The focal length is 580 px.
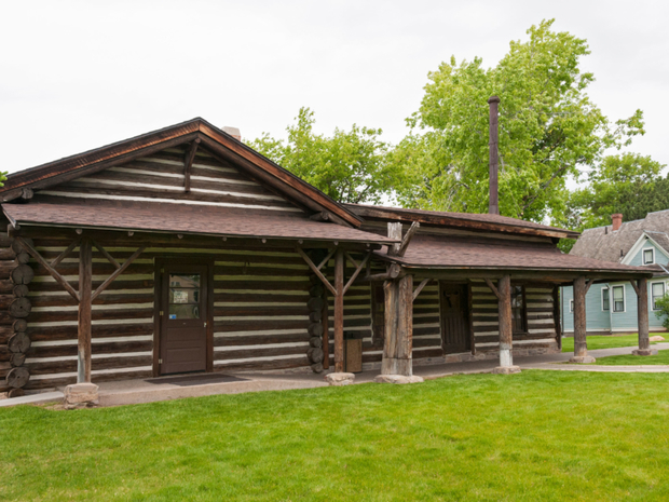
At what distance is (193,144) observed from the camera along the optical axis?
12155 mm

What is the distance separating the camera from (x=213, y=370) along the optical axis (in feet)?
40.3

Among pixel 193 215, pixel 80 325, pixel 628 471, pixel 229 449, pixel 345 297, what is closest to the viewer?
pixel 628 471

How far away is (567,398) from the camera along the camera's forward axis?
29.7ft

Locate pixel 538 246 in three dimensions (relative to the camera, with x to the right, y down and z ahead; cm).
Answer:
(641, -14, 1807)

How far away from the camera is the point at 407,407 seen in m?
8.87

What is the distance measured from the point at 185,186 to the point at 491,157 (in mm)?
17609

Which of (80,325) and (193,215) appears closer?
(80,325)

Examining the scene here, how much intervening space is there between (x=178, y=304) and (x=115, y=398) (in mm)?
2838

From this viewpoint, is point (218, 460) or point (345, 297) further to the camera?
point (345, 297)

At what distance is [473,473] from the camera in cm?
582

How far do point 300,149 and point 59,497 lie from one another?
37.1m

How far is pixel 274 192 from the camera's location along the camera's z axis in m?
13.3

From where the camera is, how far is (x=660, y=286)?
31937mm

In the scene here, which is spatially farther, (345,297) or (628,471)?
(345,297)

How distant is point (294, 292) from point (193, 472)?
24.5 feet

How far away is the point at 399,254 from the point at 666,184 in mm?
44415

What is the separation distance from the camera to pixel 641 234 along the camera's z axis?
3446 centimetres

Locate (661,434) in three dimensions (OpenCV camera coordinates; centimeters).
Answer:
(389, 218, 679)

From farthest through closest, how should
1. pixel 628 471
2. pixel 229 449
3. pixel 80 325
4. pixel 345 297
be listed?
pixel 345 297
pixel 80 325
pixel 229 449
pixel 628 471

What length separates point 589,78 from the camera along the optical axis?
1324 inches

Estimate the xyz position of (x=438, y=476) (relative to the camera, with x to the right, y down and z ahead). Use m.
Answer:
(1.04, 2.25, 5.78)

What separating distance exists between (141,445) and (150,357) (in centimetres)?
492
